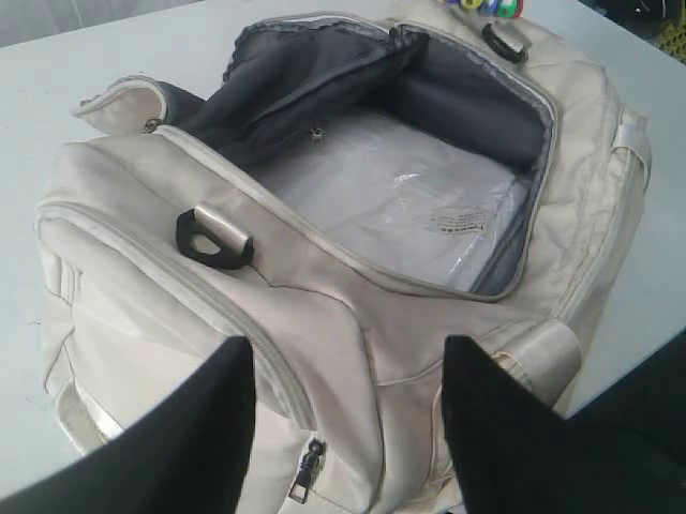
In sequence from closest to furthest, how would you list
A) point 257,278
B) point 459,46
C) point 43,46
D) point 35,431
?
point 257,278 < point 35,431 < point 459,46 < point 43,46

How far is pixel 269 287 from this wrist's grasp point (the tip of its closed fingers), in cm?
14.8

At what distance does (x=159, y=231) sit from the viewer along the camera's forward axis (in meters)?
0.271

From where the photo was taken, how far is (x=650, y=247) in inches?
21.13

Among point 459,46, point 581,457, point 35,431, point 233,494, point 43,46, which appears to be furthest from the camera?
point 43,46

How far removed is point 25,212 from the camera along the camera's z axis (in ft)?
1.700

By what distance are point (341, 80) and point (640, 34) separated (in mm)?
1921

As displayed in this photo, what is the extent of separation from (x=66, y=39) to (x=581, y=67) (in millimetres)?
668

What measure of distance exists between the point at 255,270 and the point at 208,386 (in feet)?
0.637

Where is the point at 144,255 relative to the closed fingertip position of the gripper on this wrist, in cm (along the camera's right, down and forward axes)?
(-9.5, -2.1, 13.2)

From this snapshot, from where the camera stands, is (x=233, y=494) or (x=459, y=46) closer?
(x=233, y=494)

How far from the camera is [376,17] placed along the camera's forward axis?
84.6 centimetres

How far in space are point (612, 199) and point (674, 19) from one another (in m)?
2.032

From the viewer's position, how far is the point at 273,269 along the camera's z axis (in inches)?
11.27

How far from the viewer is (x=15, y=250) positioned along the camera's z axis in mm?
486

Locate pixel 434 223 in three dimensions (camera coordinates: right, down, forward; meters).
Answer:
(0.092, -0.010, 0.520)

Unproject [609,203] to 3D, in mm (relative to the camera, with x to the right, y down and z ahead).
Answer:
(188, -21, 373)

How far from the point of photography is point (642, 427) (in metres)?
0.414

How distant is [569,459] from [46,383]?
0.415 meters

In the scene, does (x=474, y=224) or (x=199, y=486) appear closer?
(x=199, y=486)

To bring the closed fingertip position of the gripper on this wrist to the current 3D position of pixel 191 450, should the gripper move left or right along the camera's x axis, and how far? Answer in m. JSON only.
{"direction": "left", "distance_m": 0.023}

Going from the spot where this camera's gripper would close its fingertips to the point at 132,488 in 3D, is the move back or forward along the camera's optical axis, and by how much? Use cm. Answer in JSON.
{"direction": "back", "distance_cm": 5.6}

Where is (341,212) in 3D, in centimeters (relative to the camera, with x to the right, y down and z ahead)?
(0.0, -2.1, 52.4)

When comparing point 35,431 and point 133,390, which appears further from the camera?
point 35,431

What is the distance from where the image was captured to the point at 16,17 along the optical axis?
2.385ft

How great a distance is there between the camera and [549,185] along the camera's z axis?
41.0 centimetres

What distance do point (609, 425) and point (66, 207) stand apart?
16.10 inches
